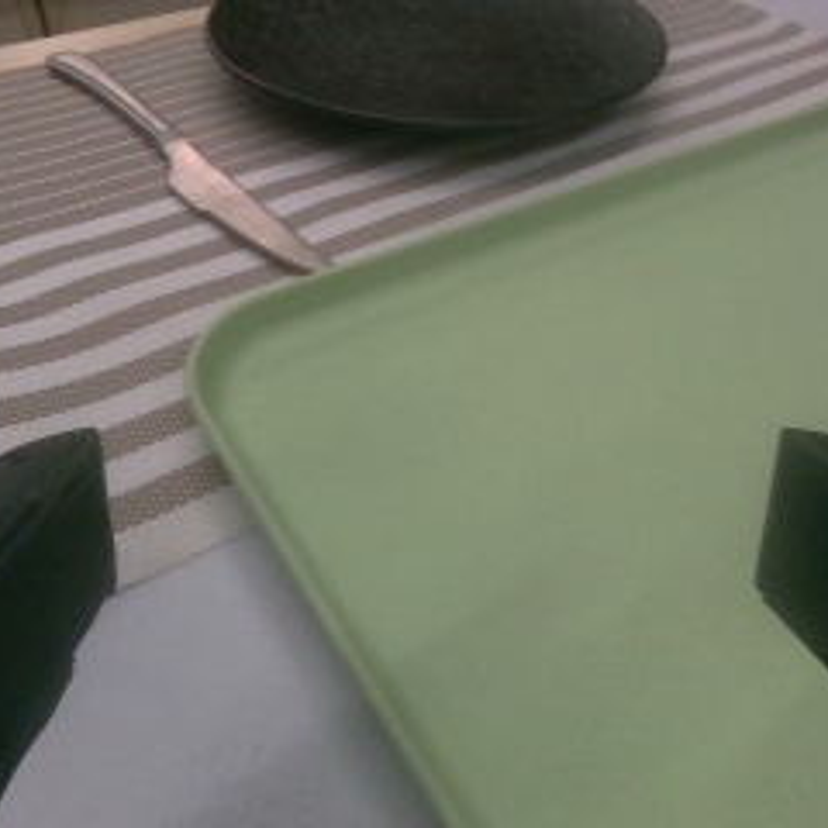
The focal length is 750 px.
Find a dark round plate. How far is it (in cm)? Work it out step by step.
Location: (457, 63)
Edge pixels: (222, 63), (660, 63)
Span in the image = 660 - 222 = 438 px
Actual span ≈ 18.5 cm
Distance from the camera = focal length · actual span / span in the image = 750 · 18.5 / 438 = 31.7 cm
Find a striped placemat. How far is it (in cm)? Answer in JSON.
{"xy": [84, 274], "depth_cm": 24.4}
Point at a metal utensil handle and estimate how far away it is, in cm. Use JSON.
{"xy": [70, 63], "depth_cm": 35.2}
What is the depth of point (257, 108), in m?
0.329
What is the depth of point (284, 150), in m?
0.304
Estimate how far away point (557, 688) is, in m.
0.154
